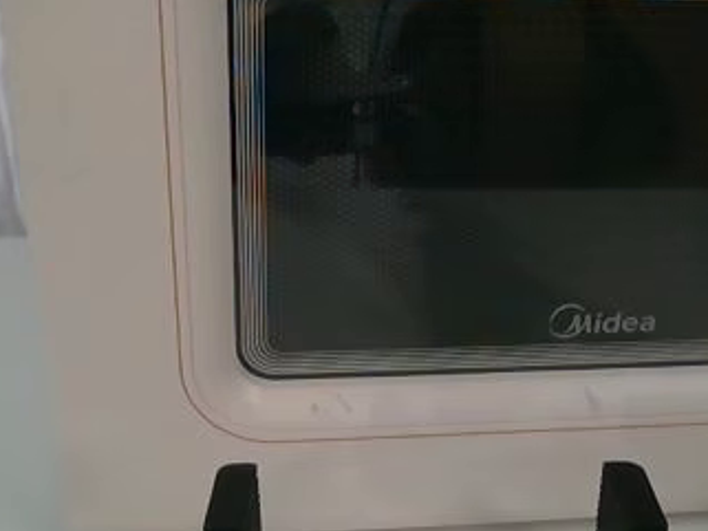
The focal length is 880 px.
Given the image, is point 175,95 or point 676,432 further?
point 676,432

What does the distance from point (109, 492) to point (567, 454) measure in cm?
14.6

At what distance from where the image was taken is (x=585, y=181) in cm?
25.1

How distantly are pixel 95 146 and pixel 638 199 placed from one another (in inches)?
6.06

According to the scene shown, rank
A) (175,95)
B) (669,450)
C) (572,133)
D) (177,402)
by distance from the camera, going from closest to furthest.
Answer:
1. (175,95)
2. (572,133)
3. (177,402)
4. (669,450)

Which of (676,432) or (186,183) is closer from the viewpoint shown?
(186,183)

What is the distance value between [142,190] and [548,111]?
112 mm

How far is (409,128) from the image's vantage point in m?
0.237

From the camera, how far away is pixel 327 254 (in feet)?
0.833

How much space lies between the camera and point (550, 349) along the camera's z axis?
27.7 cm

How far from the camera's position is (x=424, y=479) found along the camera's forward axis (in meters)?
0.288

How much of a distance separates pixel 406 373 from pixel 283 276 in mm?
52

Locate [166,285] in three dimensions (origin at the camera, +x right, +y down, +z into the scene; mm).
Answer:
(-52, 5, 248)

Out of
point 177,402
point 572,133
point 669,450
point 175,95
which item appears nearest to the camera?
point 175,95

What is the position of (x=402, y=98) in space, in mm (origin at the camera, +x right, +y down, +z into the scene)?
(13, -45, 233)

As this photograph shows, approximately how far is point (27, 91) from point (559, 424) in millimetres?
186

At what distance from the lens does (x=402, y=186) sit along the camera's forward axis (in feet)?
0.806

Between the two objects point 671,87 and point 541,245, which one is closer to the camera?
point 671,87

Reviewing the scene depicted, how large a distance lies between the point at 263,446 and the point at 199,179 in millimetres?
90

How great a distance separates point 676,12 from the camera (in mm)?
227

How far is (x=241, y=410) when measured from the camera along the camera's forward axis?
0.271m

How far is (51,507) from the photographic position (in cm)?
33.0

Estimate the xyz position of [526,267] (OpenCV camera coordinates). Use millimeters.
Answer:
(52, 0, 263)
